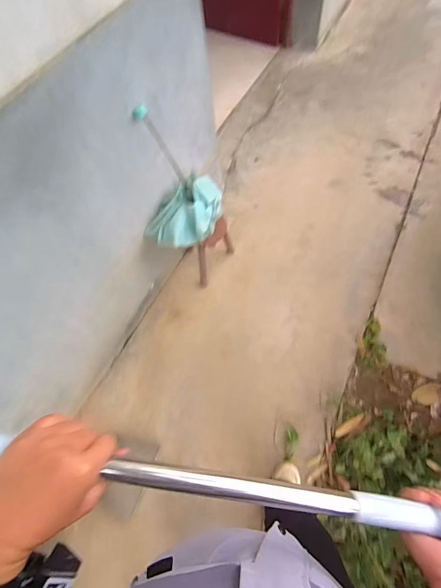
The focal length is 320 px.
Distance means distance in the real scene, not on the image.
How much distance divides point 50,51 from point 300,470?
4.803 feet

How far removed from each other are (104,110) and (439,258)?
1585 millimetres

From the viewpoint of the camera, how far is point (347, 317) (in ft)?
4.79

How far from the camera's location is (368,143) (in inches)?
72.91

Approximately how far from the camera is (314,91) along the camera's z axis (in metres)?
2.17

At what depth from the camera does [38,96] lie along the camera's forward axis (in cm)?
72.3

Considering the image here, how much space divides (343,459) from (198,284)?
0.93 m

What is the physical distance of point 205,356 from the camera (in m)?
1.41

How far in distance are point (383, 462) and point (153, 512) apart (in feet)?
2.86

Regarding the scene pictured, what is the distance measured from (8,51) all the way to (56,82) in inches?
4.83

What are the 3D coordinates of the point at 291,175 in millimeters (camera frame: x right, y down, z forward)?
(409, -681, 1849)

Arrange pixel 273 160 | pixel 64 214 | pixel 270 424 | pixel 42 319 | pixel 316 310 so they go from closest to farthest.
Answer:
pixel 64 214
pixel 42 319
pixel 270 424
pixel 316 310
pixel 273 160

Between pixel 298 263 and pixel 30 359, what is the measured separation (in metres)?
1.21

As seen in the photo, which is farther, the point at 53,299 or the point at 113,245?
the point at 113,245

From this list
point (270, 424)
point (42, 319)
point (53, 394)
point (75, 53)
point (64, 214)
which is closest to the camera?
point (75, 53)

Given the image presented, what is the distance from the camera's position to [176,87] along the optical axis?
3.626 feet

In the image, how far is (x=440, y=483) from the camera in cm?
109.4

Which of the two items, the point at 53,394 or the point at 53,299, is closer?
the point at 53,299

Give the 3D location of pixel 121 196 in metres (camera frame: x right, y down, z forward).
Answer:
(-0.336, -0.331, 1.090)

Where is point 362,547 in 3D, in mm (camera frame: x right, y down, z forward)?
(452, 808, 1023)

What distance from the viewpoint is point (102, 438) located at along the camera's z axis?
1.029 ft

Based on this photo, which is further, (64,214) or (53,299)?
(53,299)

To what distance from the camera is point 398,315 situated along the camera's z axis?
1432 millimetres
